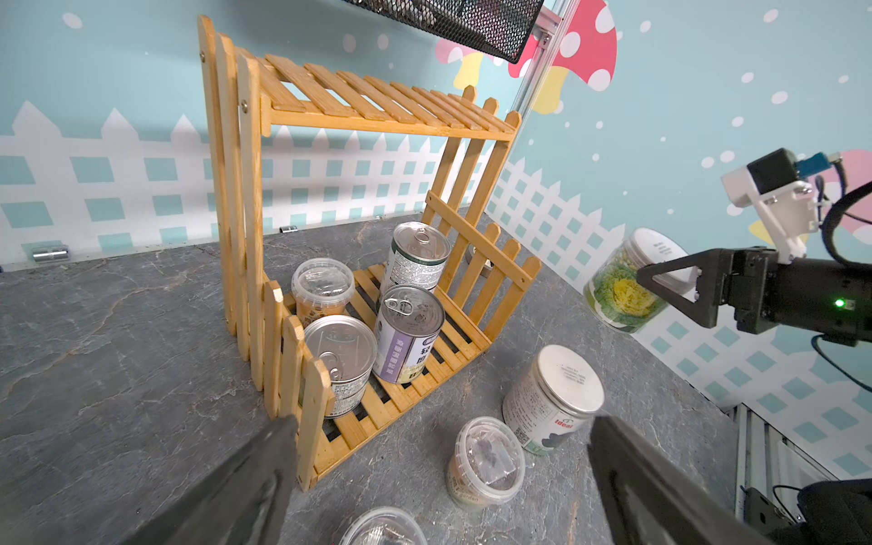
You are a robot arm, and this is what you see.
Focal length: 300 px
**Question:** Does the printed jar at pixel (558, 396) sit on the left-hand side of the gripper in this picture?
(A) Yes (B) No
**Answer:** B

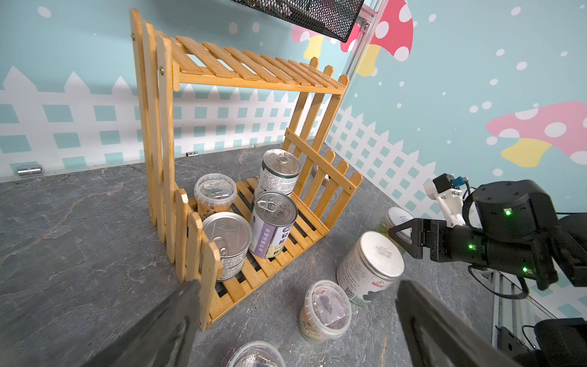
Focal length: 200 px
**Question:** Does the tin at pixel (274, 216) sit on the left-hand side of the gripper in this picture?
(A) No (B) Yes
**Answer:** B

